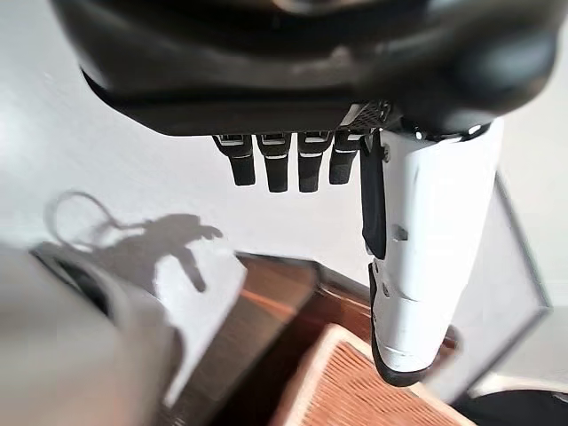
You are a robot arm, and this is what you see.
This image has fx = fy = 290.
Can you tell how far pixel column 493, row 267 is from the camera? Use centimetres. 109.9 centimetres
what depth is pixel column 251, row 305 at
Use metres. 0.605 metres
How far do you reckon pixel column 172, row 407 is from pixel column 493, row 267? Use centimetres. 115.9 centimetres
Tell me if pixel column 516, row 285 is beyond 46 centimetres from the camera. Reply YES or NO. YES
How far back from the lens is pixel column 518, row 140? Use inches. 49.0 inches
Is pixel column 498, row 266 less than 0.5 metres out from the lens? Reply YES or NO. NO
